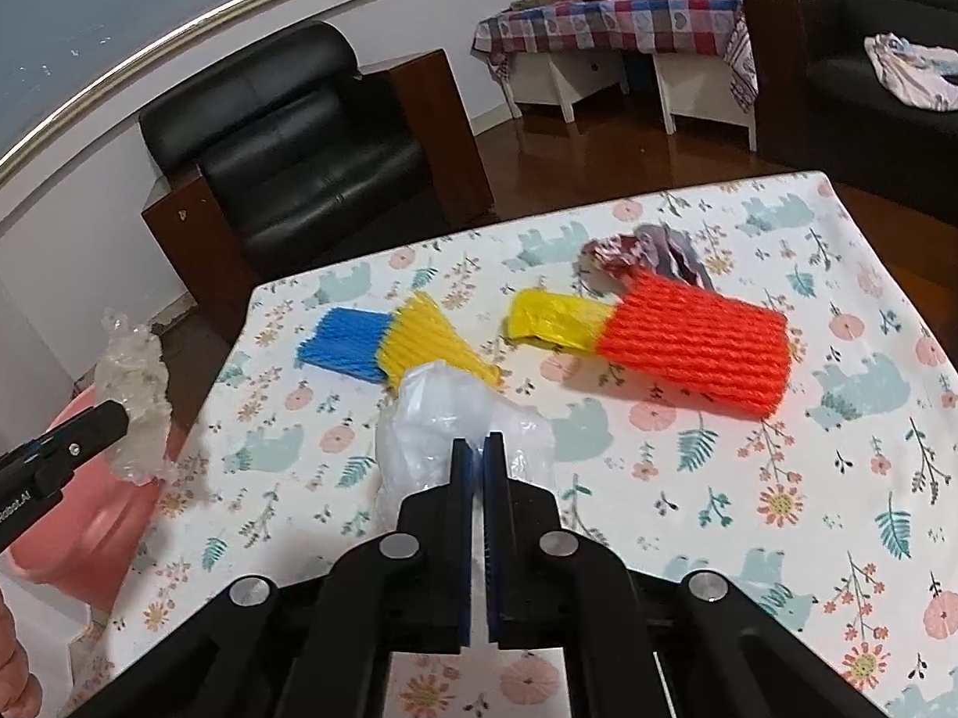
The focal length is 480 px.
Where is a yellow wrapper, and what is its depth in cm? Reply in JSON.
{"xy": [550, 320], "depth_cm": 27.0}
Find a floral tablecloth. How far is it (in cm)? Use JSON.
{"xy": [862, 515], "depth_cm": 14.1}
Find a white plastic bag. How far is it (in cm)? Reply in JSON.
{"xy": [439, 428], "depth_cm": 13.0}
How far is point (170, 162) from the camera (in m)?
1.304
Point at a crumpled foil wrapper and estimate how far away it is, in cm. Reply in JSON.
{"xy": [643, 252], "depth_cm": 26.7}
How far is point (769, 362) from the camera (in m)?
0.191
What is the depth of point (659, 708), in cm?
4.2
